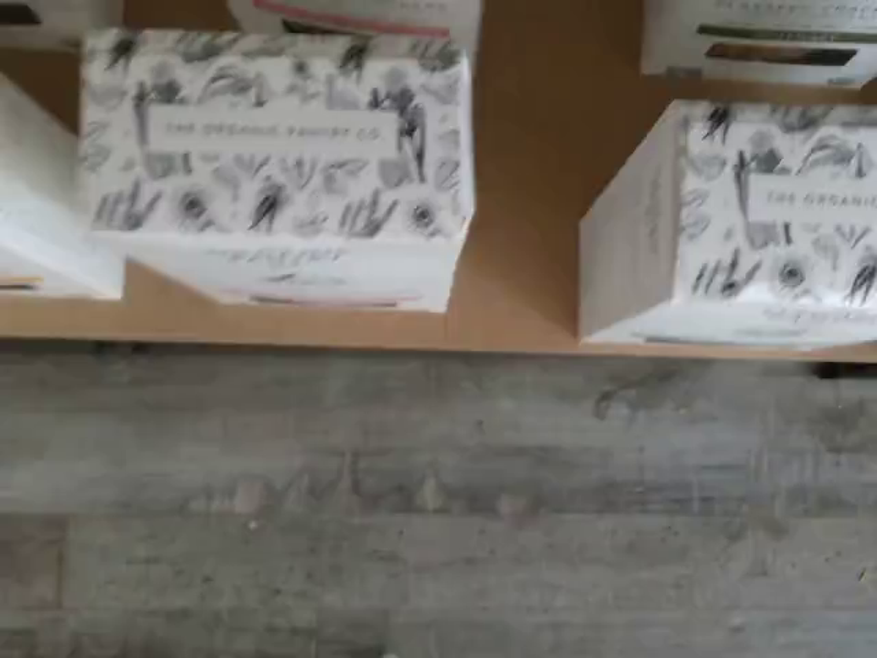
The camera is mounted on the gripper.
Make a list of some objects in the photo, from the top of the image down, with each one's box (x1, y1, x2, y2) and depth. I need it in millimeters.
1. white patterned cardboard box: [643, 0, 877, 88], 402 mm
2. white patterned cardboard box: [81, 30, 474, 313], 256 mm
3. white patterned cardboard box: [0, 77, 123, 299], 344 mm
4. white patterned cardboard box: [580, 101, 877, 348], 256 mm

